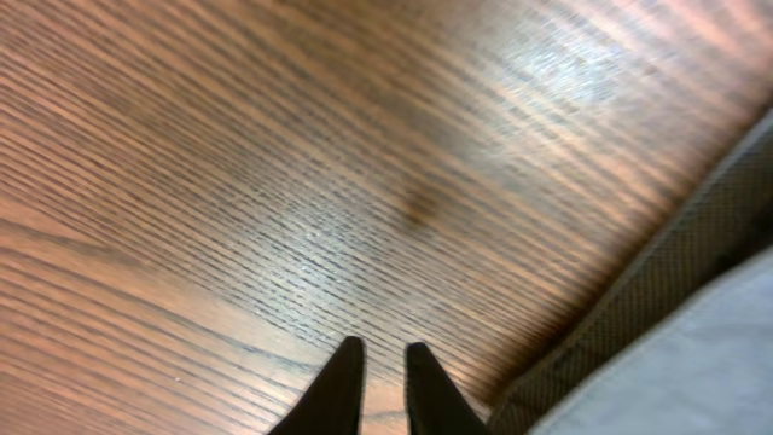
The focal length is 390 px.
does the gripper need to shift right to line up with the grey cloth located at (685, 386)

yes

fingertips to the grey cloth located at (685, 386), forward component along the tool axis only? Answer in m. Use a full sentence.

Along where the gripper points, the separation between its tips and the grey cloth located at (685, 386) is 0.026 m.

